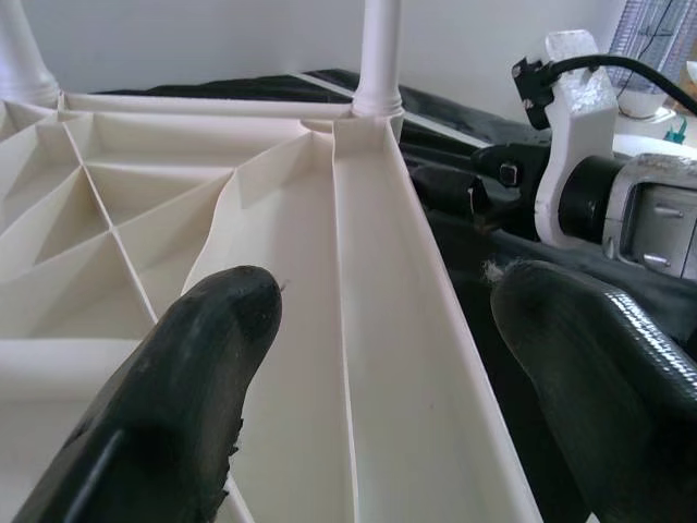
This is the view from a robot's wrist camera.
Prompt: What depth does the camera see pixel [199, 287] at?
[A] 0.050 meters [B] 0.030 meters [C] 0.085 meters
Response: C

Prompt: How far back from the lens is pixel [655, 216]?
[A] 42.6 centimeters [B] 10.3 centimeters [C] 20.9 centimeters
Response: C

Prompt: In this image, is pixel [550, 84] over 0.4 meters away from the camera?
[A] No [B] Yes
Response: A

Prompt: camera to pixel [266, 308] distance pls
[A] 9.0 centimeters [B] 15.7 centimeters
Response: A

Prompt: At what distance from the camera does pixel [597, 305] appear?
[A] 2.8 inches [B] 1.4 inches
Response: A

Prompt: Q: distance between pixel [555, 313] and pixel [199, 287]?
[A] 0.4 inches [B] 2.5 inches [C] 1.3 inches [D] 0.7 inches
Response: B

